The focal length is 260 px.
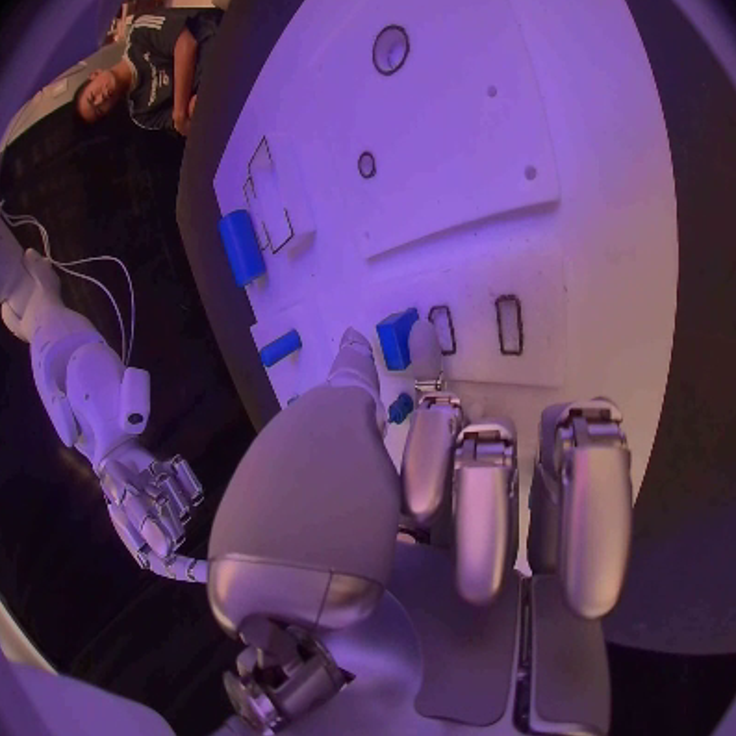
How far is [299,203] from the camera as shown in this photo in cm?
16.7

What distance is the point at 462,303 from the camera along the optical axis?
0.12m

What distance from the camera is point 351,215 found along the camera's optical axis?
149mm

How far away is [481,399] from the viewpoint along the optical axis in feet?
0.47

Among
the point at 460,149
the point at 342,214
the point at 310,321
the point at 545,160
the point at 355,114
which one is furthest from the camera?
the point at 310,321

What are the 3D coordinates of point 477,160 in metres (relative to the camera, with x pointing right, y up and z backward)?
(0.046, 0.074, -0.091)

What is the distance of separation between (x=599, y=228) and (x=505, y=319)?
56 mm

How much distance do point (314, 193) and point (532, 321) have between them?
6.08 inches

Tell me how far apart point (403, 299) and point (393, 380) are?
0.06 meters

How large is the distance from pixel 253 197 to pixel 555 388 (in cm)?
25.0

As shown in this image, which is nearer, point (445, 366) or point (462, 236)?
point (462, 236)

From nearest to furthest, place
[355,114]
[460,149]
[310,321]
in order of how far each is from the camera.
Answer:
[460,149], [355,114], [310,321]

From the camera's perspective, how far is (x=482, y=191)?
94 mm

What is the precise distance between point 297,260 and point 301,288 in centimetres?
2.0

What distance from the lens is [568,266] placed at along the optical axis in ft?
0.28

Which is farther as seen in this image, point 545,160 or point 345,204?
point 345,204

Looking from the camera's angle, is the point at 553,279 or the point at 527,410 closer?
the point at 553,279

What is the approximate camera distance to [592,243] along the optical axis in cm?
7.6

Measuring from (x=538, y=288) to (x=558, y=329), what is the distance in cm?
1.8

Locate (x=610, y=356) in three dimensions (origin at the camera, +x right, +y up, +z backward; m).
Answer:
(0.113, 0.007, -0.084)

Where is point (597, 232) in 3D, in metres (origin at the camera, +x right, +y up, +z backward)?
(0.093, 0.048, -0.072)

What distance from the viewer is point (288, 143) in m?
0.15

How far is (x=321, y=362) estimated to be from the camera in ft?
0.75
